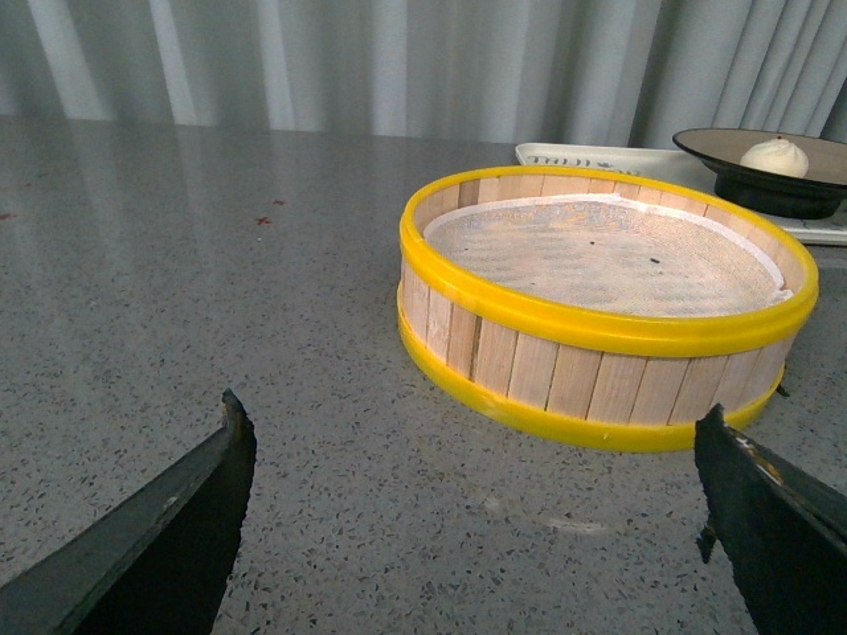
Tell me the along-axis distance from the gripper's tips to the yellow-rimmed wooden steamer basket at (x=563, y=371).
10 centimetres.
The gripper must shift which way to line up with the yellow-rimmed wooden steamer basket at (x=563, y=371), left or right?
Right.
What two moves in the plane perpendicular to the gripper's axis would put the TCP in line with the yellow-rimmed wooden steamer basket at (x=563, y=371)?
Right 5 centimetres, down 6 centimetres.
